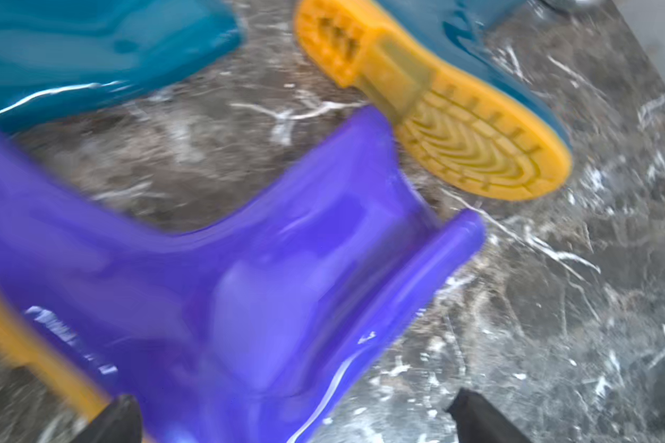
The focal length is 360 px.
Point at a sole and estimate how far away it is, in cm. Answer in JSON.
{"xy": [479, 140], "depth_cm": 26.6}
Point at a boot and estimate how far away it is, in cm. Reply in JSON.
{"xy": [391, 23], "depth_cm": 27.4}
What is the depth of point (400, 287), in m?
0.238
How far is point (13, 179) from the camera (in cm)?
16.5
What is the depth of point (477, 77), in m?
0.253
